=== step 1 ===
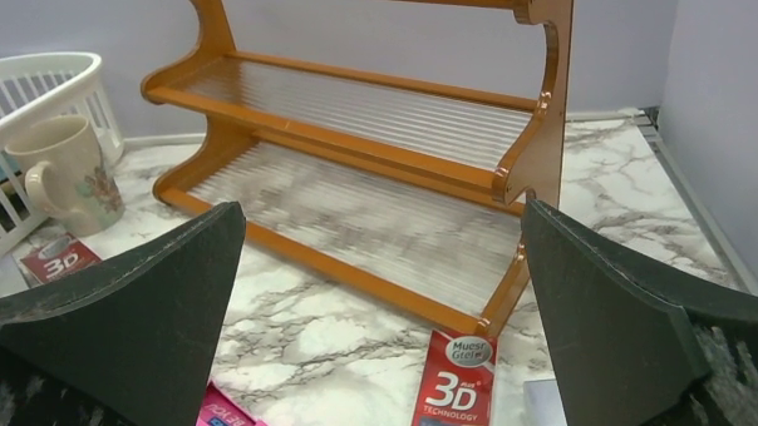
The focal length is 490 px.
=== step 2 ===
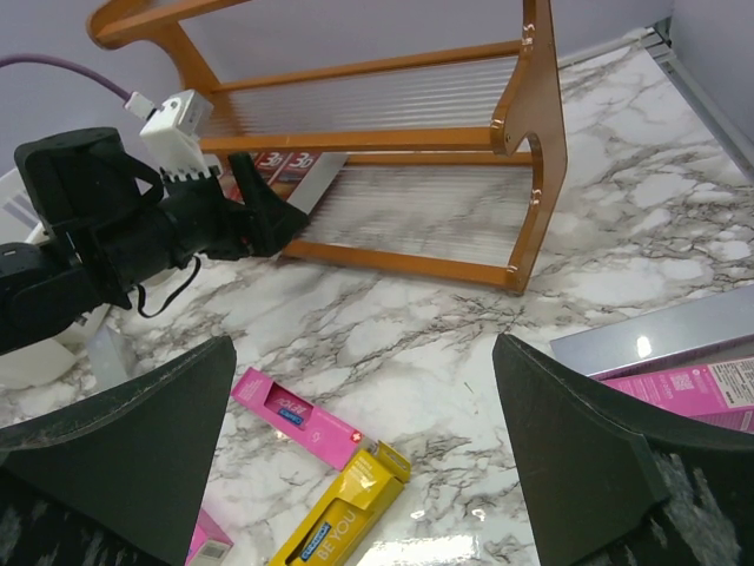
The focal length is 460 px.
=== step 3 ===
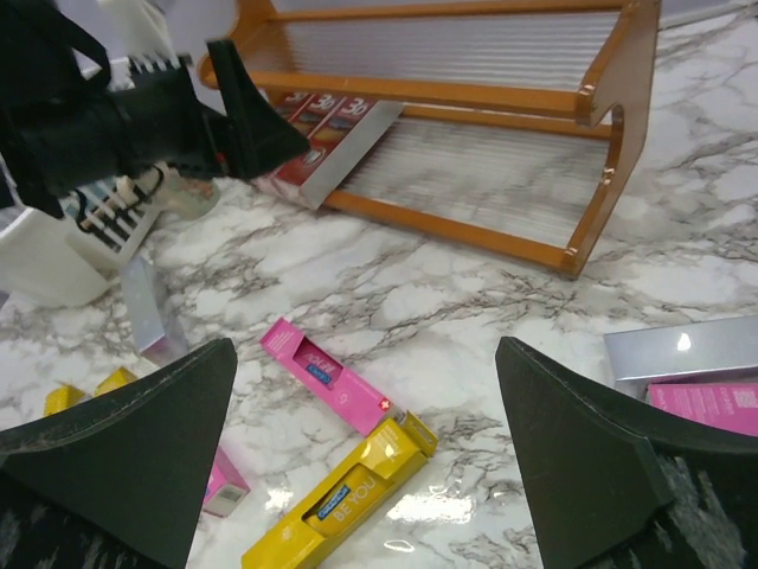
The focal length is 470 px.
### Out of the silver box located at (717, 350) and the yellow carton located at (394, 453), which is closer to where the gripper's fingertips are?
yellow carton

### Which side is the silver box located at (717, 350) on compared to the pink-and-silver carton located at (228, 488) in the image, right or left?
right

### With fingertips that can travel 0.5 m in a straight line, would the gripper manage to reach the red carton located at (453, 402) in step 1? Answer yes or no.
yes

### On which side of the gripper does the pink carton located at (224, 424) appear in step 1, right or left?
left

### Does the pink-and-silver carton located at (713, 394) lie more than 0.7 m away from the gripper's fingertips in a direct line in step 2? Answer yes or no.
no

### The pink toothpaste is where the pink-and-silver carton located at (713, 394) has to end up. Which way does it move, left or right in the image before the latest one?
left

